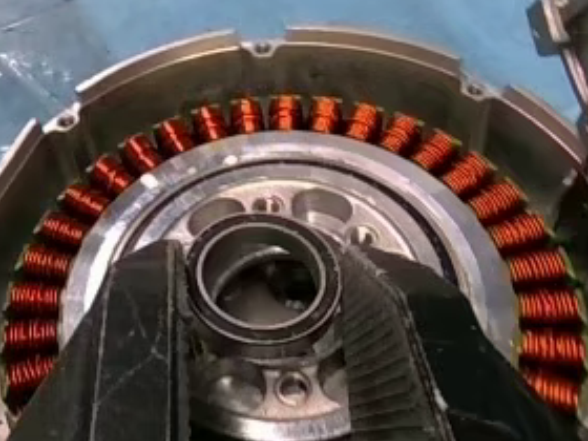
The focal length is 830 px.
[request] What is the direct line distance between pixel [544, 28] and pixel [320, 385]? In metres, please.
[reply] 0.06m.
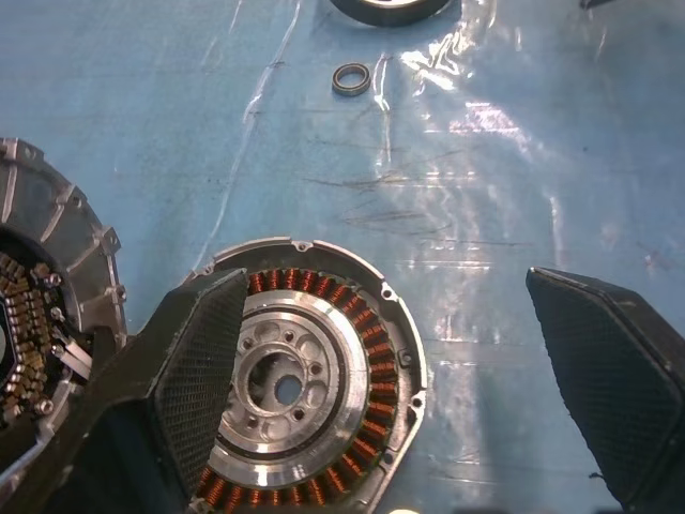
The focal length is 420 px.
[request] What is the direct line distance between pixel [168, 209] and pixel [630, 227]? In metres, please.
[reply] 0.21m.
